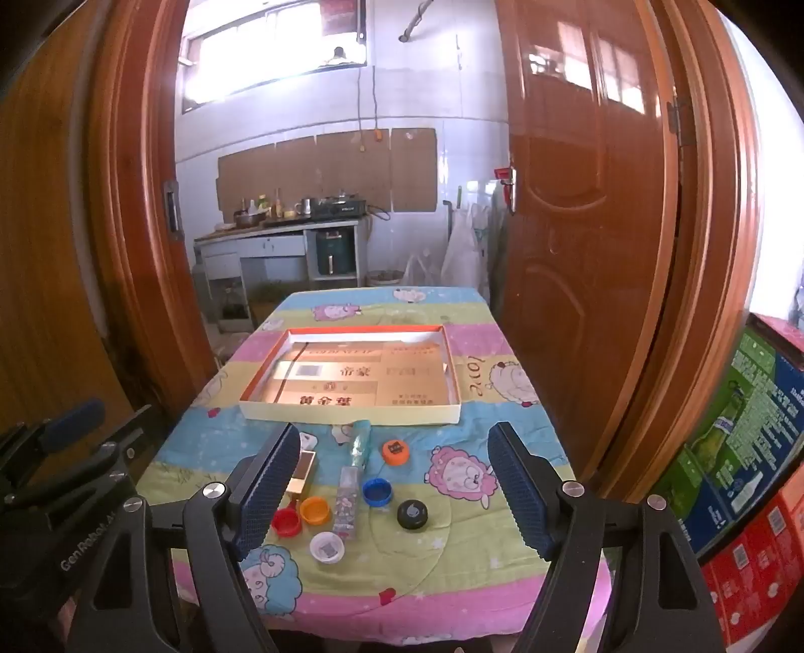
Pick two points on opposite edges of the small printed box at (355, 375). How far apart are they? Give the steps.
Actual size ≈ 31.4 cm
Edges: (253, 377), (454, 375)
Size in pixels = √((454 - 253)² + (377 - 375)²) = 201 px
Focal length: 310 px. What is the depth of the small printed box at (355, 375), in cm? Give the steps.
Depth = focal length × actual size / size in pixels = 310 × 31.4 / 201 = 48.4 cm
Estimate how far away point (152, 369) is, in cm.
35.8
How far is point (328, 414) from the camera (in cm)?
38.5
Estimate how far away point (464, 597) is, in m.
0.191
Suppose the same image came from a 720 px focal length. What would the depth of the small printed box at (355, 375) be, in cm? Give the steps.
Depth = focal length × actual size / size in pixels = 720 × 31.4 / 201 = 112.5 cm
